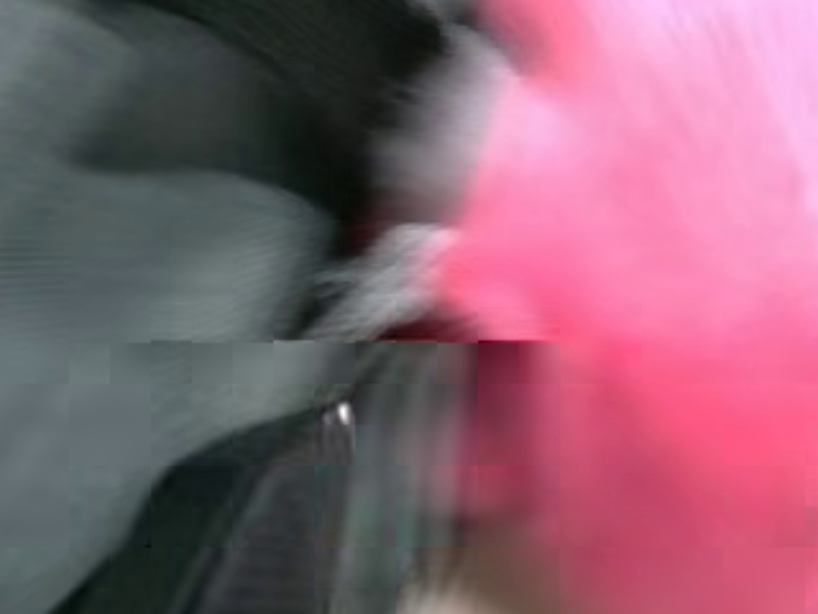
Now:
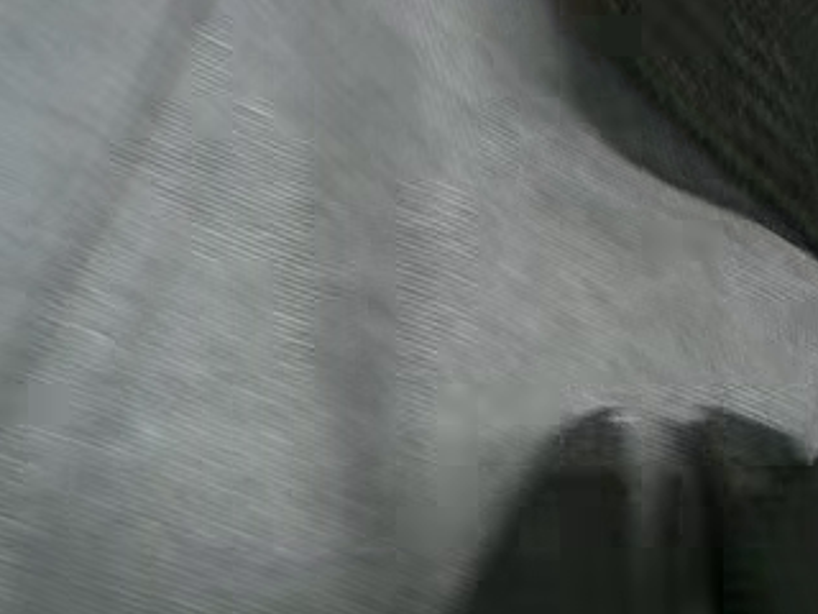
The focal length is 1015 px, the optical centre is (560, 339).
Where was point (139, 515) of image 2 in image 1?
out of view
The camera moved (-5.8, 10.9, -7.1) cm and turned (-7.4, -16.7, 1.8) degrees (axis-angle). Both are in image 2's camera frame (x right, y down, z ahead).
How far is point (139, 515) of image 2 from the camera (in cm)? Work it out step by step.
In image 1: out of view, so can't triangulate
Depth ≈ 9.2 cm
